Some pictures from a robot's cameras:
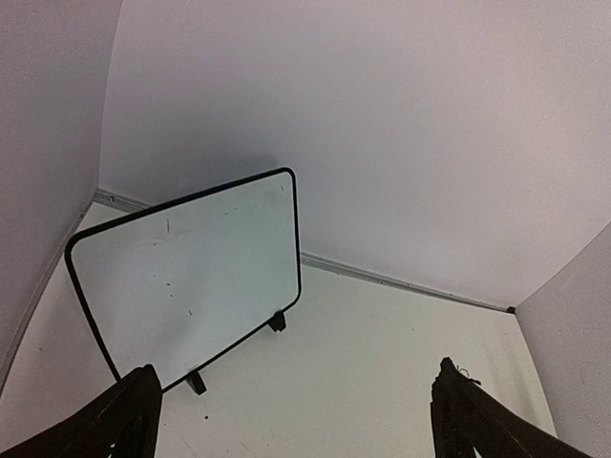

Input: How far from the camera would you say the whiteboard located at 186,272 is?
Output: Approximately 32.6 cm
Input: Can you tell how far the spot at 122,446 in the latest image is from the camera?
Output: Approximately 7.2 cm
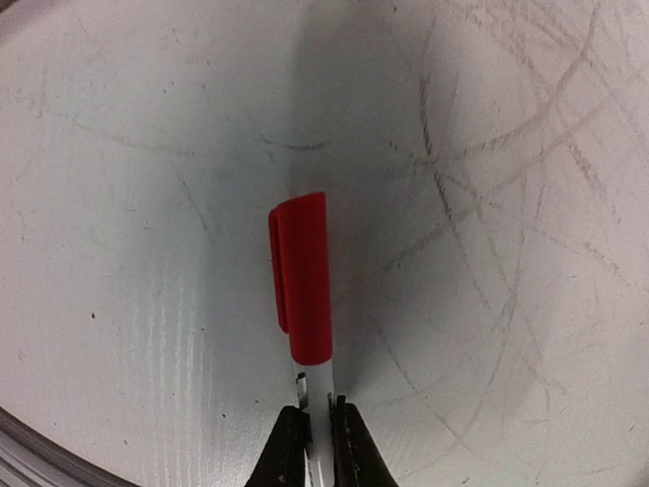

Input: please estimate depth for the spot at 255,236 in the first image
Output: Approximately 39.6 cm
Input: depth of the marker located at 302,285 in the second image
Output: Approximately 8.5 cm
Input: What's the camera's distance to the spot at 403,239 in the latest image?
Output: Approximately 9.5 cm
